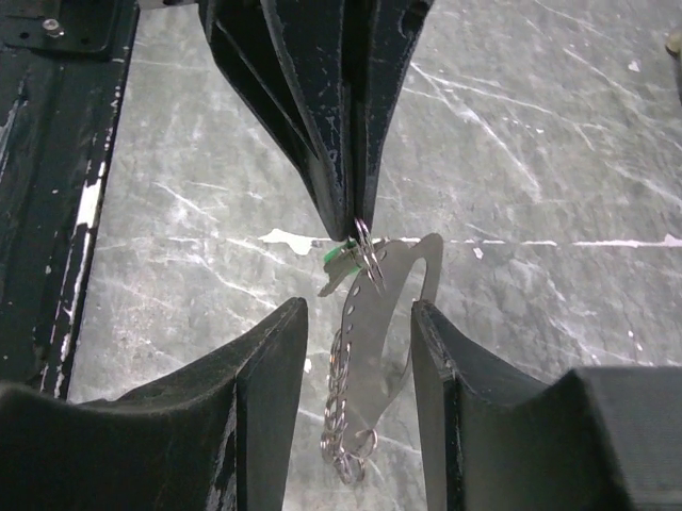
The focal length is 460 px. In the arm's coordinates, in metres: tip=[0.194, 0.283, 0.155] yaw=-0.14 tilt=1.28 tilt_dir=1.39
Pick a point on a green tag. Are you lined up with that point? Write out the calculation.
Green tag: at (338, 257)
Going straight down, the gripper lands at: (331, 376)
Offset right in the picture ≈ -0.006 m
Offset up in the picture ≈ 0.027 m
Picture right, in the arm's axes = (cos(yaw), sin(yaw)) = (cos(-0.14), sin(-0.14)) = (0.990, -0.140)
Picture up, in the arm's axes = (-sin(yaw), cos(yaw)) = (0.140, 0.990)
Move = offset right * picture right + offset up * picture up = -0.006 * (0.990, -0.140) + 0.027 * (0.140, 0.990) = (-0.002, 0.028) m
Target = tip + move = (0.194, 0.283) + (-0.002, 0.028) = (0.192, 0.311) m
Distance to move = sqrt((-0.002)^2 + 0.028^2) = 0.028 m
Lined up (within 0.02 m)? 0.028 >= 0.02, so no
